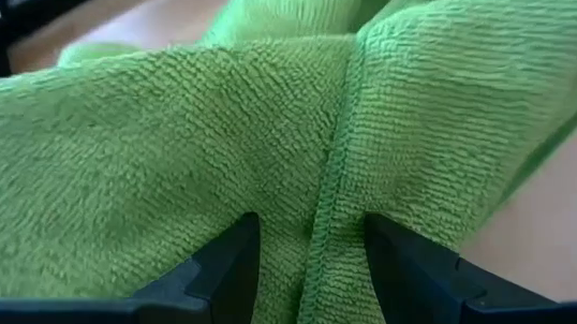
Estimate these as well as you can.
> Of the surface at (508, 282) and the surface at (278, 314), which is a longer way from the camera?
surface at (278, 314)
> Measure the straight-line distance from the surface at (82, 205) to the surface at (508, 282). Measure in metres. Roughly is fine. Leave out the unit.
0.10
> Camera-to-surface at (340, 302) range in metres? Roughly is fine. Leave out the unit.
0.10
> Between the surface at (25, 197) and the surface at (408, 194), which is nearer the lens?
surface at (25, 197)
> If I'm looking through this camera, how far away is the surface at (157, 164) in metres? Roughly is fine. Leave out the unit.
0.09
